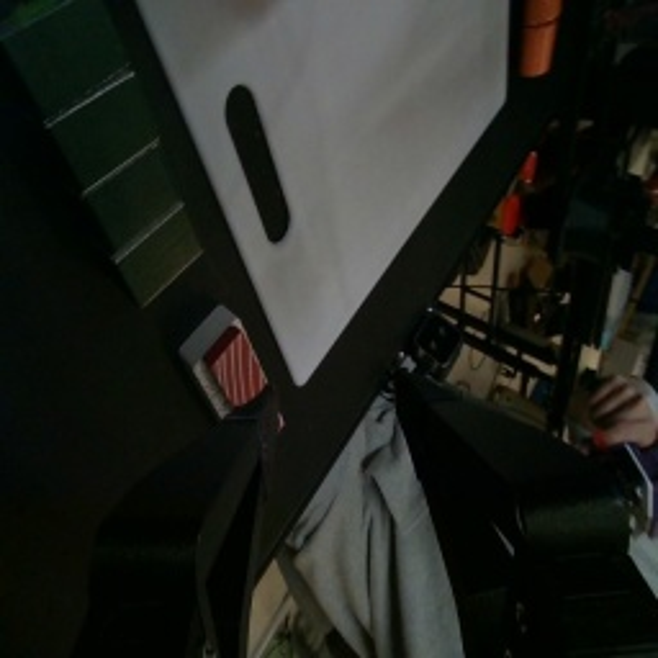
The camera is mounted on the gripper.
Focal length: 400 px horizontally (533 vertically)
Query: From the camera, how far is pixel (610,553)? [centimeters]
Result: Roughly 7.2 cm.
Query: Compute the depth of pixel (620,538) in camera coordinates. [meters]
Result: Roughly 0.072 m.
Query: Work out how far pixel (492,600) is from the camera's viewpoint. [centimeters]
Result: Roughly 9.9 cm.
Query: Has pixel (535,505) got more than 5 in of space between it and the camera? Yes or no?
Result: No.
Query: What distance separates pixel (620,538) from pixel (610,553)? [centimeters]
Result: Roughly 0.3 cm.
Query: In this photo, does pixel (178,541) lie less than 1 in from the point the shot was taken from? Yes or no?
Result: No.
